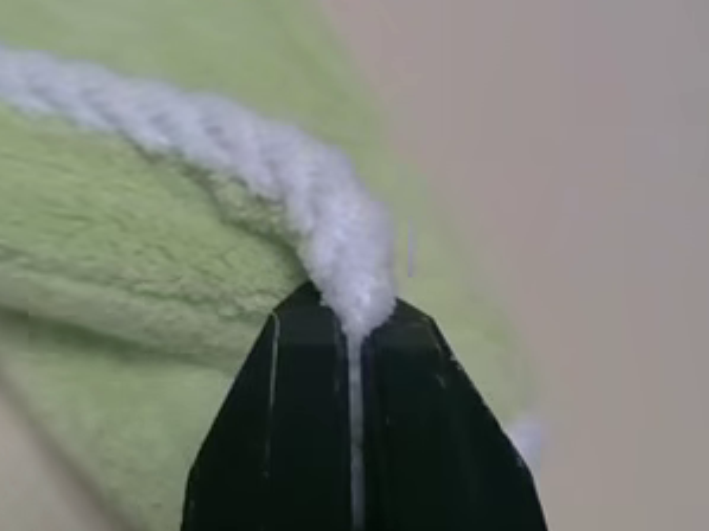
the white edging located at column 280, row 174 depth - 14.4cm.
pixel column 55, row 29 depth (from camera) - 17.7cm.
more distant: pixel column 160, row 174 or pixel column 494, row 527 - Pixel column 160, row 174.
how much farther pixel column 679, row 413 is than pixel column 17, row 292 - 12.2cm.
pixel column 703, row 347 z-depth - 28.7cm.
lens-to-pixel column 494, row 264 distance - 25.7cm.
